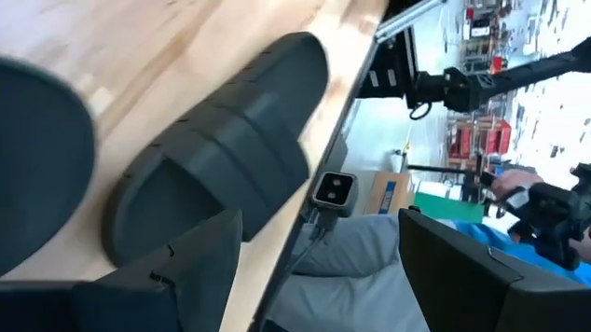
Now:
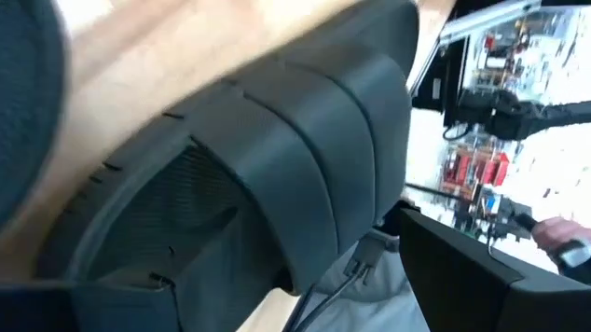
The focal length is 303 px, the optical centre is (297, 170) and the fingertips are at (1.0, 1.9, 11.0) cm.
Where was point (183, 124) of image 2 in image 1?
[159, 149]
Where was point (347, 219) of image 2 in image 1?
[268, 190]
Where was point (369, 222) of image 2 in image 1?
[285, 191]
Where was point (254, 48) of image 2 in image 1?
[200, 95]
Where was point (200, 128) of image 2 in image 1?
[169, 150]
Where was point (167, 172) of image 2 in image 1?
[155, 174]
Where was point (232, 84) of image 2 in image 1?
[184, 122]
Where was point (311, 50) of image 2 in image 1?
[229, 93]
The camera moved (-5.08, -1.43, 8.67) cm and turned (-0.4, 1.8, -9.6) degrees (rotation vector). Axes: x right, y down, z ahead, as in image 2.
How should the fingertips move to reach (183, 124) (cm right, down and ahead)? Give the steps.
In image 1: (159, 149)
Lens distortion: small
With the camera's turn undone = (159, 149) rotated by (0.4, -1.8, 9.6) degrees = (153, 123)
Shift in x = 153 − 183 = -30 px
Pixels from centre = 153 − 297 = -144 px
Depth = (focal length × move right − pixels from centre × move ahead) ÷ shift = (303 × (-5.08) − (-144) × 8.67) ÷ (-30) = (-1539.24 − (-1248.48)) ÷ (-30) = -290.76 ÷ (-30) = 9.7 cm
Right of the camera = (x − centre x) × depth ÷ focal length = (183 − 297) × 9.7 ÷ 303 = -3.6 cm
Down from the camera = (y − centre y) × depth ÷ focal length = (124 − 170) × 9.7 ÷ 303 = -1.5 cm
Offset = (right, down, depth) − fingertips = (-3.6, -1.5, 9.7) − (1.0, 1.9, 11.0) = (-4.6, -3.4, -1.3) cm
Would the fingertips close on that exact spot? no
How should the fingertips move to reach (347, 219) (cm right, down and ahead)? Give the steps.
In image 1: (268, 190)
Lens distortion: small
With the camera's turn undone = (268, 190) rotated by (0.4, -1.8, 9.6) degrees = (256, 182)
Shift in x = 256 − 347 = -91 px
Pixels from centre = 256 − 297 = -41 px
Depth = (focal length × move right − pixels from centre × move ahead) ÷ shift = (303 × (-5.08) − (-41) × 8.67) ÷ (-91) = (-1539.24 − (-355.47)) ÷ (-91) = -1183.77 ÷ (-91) = 13.0 cm
Right of the camera = (x − centre x) × depth ÷ focal length = (347 − 297) × 13.0 ÷ 303 = 2.1 cm
Down from the camera = (y − centre y) × depth ÷ focal length = (219 − 170) × 13.0 ÷ 303 = 2.1 cm
Offset = (right, down, depth) − fingertips = (2.1, 2.1, 13.0) − (1.0, 1.9, 11.0) = (1.1, 0.2, 2.0) cm
Would the fingertips close on that exact spot? no
